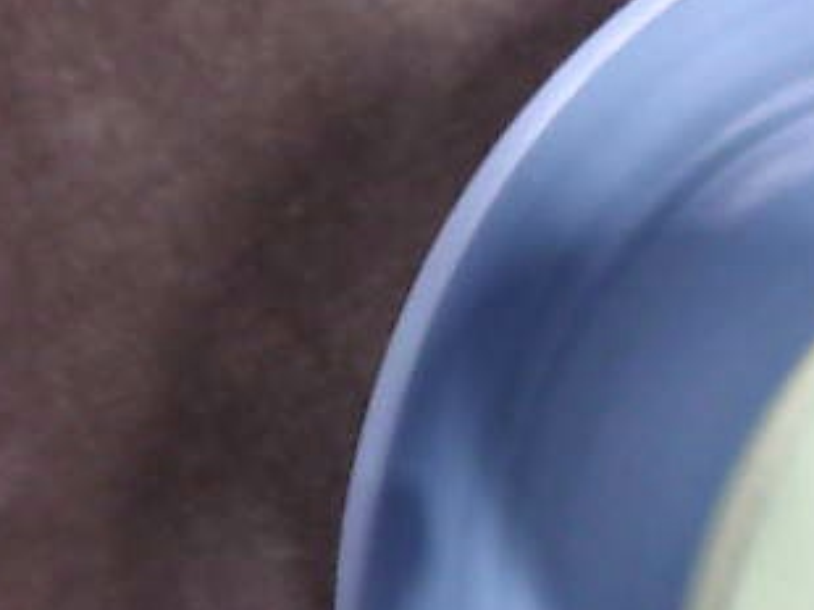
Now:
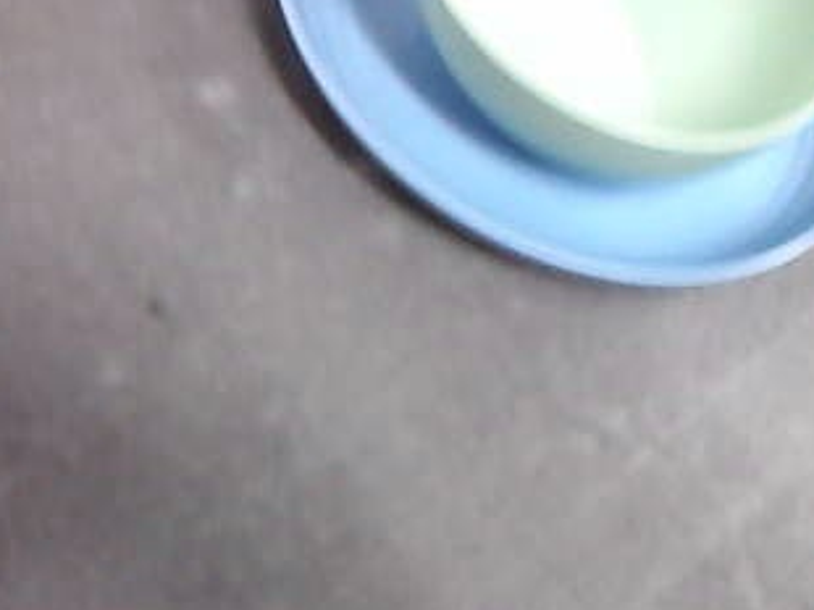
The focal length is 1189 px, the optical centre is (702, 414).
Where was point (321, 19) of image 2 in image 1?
out of view
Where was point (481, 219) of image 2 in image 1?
out of view
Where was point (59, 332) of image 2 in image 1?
out of view
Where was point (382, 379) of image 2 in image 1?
out of view
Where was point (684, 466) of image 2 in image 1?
out of view
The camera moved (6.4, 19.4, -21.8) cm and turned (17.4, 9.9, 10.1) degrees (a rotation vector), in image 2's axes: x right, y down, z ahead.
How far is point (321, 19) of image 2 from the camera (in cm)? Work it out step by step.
Same point in image 1: out of view, so can't triangulate
Estimated depth ≈ 34.0 cm
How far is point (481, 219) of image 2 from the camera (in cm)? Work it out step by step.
Same point in image 1: out of view, so can't triangulate
Estimated depth ≈ 32.8 cm
